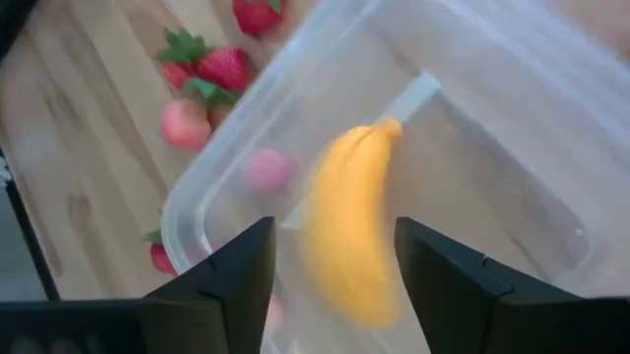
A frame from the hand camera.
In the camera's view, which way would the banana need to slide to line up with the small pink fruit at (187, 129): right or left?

left

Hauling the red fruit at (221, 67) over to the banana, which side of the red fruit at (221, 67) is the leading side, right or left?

right

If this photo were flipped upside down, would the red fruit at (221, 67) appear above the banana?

no

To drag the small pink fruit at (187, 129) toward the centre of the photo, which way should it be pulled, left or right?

right

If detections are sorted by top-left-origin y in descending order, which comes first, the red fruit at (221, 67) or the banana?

the banana

